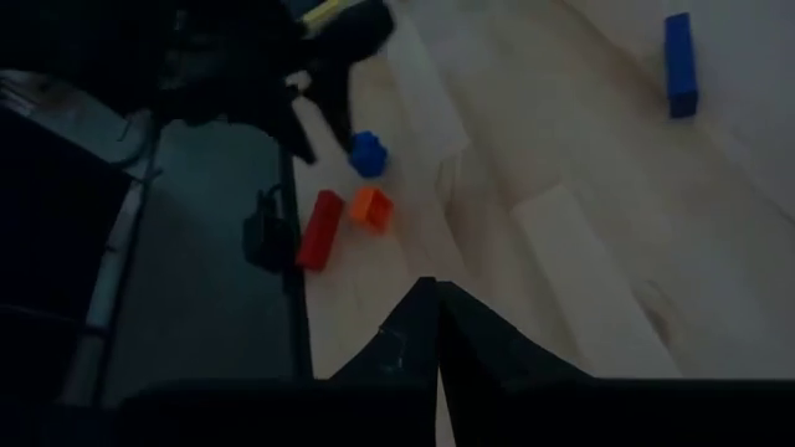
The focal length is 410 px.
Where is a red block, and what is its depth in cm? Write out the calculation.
Pixel: (324, 221)
Endpoints: (309, 268), (332, 191)
Span in pixels = sqrt((332 - 309)^2 + (268 - 191)^2) = 80 px
Real span: about 7.8 cm
Depth = focal length * real span / span in pixels = 410 * 7.8 / 80 = 40.0 cm
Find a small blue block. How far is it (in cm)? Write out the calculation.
Pixel: (368, 154)
Endpoints: (364, 177), (373, 136)
Span in pixels = sqrt((373 - 364)^2 + (177 - 136)^2) = 42 px
Real span: about 4.1 cm
Depth = focal length * real span / span in pixels = 410 * 4.1 / 42 = 40.0 cm
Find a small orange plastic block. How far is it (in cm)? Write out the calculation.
Pixel: (370, 209)
Endpoints: (354, 199), (390, 217)
Span in pixels = sqrt((390 - 354)^2 + (217 - 199)^2) = 40 px
Real span: about 3.7 cm
Depth = focal length * real span / span in pixels = 410 * 3.7 / 40 = 37.9 cm
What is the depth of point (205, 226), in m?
2.079
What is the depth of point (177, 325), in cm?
183.0
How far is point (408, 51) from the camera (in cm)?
47.0
